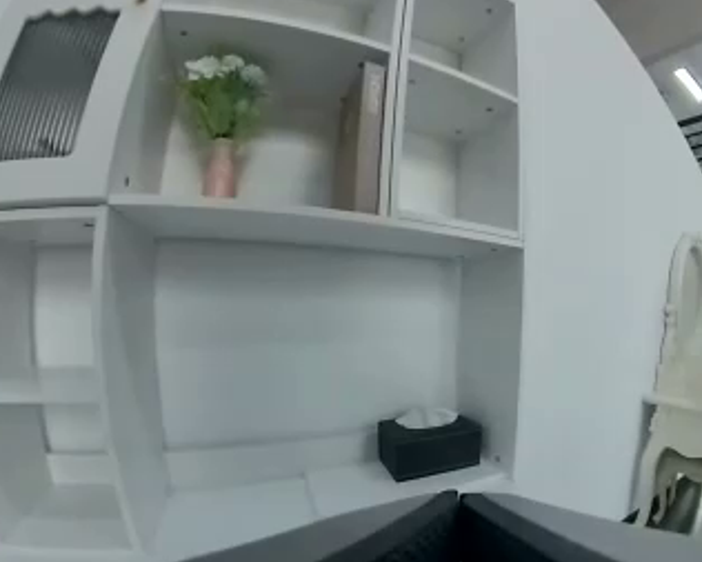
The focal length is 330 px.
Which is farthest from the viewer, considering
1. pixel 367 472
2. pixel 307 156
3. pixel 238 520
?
pixel 307 156

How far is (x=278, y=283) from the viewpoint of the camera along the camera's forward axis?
72.7 centimetres

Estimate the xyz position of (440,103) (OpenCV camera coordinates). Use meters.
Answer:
(0.175, -0.391, 0.681)

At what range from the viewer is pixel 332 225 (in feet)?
1.83

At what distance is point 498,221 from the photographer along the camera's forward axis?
664 millimetres

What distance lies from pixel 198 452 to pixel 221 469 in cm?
5.8

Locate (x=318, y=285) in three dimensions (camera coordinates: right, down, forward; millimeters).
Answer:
(-70, 9, 746)

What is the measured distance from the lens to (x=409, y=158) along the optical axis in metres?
0.81

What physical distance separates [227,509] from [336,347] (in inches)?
15.44

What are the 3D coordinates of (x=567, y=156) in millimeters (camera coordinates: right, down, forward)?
(688, -446, 946)

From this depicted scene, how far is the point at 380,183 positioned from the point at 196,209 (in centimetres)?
27.3

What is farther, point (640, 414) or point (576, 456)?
point (640, 414)

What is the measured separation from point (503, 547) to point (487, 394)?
0.69 meters

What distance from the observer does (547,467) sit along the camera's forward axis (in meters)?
0.86

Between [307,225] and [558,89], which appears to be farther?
[558,89]

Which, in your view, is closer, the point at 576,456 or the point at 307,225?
the point at 307,225

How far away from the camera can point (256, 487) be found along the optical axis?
2.079 feet

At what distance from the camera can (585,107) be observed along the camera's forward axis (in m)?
1.00

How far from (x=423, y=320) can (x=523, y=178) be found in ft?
1.31

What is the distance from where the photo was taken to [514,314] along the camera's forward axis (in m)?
0.62

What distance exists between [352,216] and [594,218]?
0.95 meters

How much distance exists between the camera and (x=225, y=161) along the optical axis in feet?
1.90

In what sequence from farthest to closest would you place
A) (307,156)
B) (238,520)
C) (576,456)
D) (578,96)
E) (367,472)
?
(578,96) → (576,456) → (307,156) → (367,472) → (238,520)
